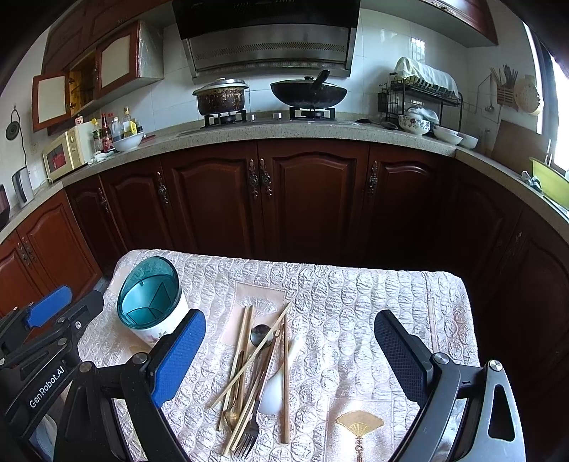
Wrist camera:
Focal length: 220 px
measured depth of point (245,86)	74 cm.
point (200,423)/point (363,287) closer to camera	Point (200,423).
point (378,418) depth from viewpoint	23 cm.
